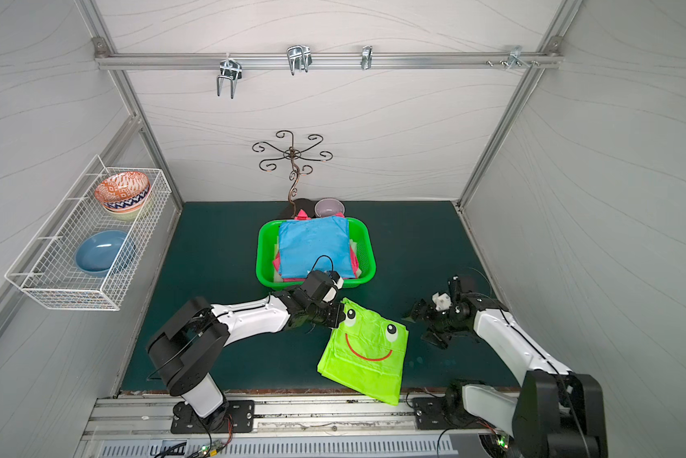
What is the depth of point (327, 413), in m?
0.770
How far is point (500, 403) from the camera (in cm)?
53.3
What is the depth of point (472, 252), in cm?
110.1
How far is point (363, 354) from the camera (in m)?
0.825
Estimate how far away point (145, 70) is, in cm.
85.9
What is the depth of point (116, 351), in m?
0.850
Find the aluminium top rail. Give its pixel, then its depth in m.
(512, 58), 0.784 m
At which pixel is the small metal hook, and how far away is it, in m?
(367, 59), 0.793 m
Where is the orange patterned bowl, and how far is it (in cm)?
(120, 192), 74.7 cm
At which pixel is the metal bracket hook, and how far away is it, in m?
(514, 56), 0.778 m
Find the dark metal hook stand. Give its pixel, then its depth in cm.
(268, 164), 87.3 cm
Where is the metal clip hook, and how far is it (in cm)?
(299, 56), 77.4 cm
